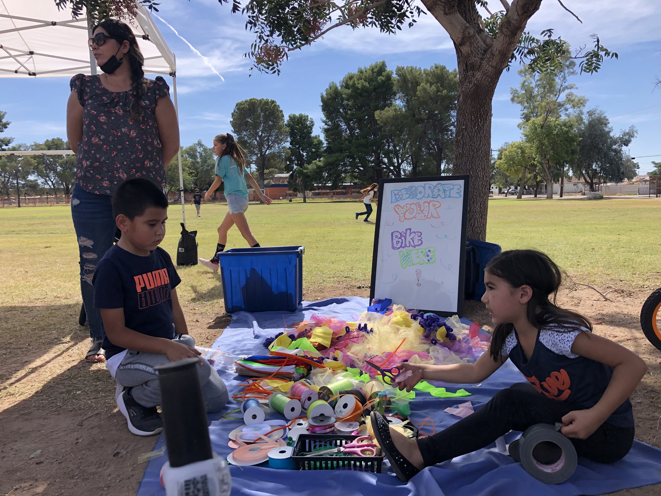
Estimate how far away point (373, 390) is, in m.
2.82
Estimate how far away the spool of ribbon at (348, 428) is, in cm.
247.9
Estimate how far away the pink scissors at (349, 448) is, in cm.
223.2
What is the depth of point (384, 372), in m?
2.92
